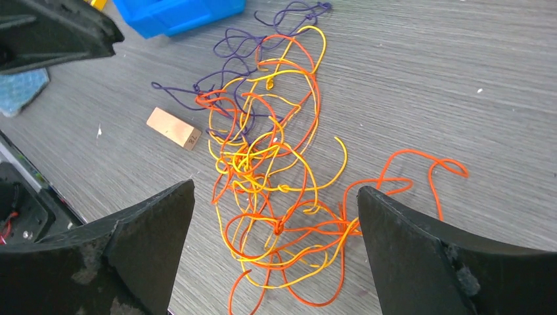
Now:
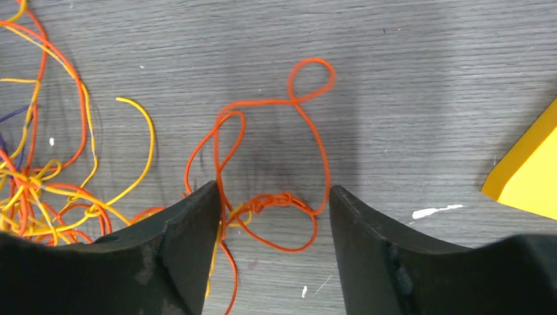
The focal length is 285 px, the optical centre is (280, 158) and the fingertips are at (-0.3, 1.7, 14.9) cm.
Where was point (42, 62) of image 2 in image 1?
[304, 98]
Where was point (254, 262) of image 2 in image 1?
[364, 291]
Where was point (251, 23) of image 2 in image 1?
[450, 131]
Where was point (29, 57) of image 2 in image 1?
[296, 93]
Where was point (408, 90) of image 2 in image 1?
out of view
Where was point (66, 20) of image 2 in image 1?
[331, 85]
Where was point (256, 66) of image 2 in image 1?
[438, 156]
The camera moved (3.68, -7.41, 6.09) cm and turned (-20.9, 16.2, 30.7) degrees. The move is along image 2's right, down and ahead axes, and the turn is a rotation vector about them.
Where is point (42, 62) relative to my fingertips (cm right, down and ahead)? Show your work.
Same point in image 1: (304, 98)
Lens distortion: small
With the camera's turn undone = (304, 98) rotated by (20.9, -16.2, -30.7) degrees = (150, -6)
Parallax in x = 150 - 42 = 108 px
Pixels from centre = 150 - 280 = -130 px
Depth = (focal length · move right - pixels from centre · move ahead) / parallax = (285 · 3.68 - (-130) · 6.09) / 108 = (1048.8 - (-791.7)) / 108 = 1840.5 / 108 = 17.0 cm
Right of the camera ≈ -14.4 cm
Down from the camera ≈ -5.8 cm
From the fingertips = (right, down, depth) - fingertips = (-14.4, -5.8, 17.0) - (-0.3, 1.7, 14.9) = (-14.1, -7.5, 2.1) cm
Between the fingers? no
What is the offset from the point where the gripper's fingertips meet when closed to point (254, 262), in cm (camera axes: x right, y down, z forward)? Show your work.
Same point in image 1: (364, 291)
Lens distortion: small
With the camera's turn undone = (364, 291) rotated by (20.9, -16.2, -30.7) degrees = (304, 146)
Parallax in y = 146 - 262 = -116 px
Pixels from centre = 146 - 158 = -12 px
Depth = (focal length · move down - pixels from centre · move ahead) / parallax = (285 · (-7.41) - (-12) · 6.09) / (-116) = (-2111.85 - (-73.08)) / (-116) = -2038.77 / (-116) = 17.6 cm
Right of the camera = (x - centre x) · depth / focal length = (254 - 280) · 17.6 / 285 = -1.6 cm
Down from the camera = (y - centre y) · depth / focal length = (262 - 158) · 17.6 / 285 = 6.4 cm
From the fingertips = (right, down, depth) - fingertips = (-1.6, 6.4, 17.6) - (-0.3, 1.7, 14.9) = (-1.3, 4.7, 2.7) cm
Between the fingers? no
